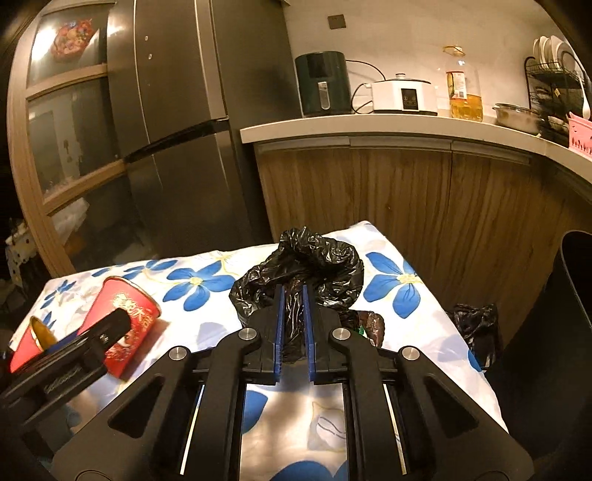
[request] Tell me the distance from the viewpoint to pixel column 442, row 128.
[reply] 43.0 centimetres
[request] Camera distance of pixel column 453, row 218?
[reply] 55.4 centimetres
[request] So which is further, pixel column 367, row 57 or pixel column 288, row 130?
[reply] Pixel column 367, row 57
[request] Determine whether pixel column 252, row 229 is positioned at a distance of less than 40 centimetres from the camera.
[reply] No
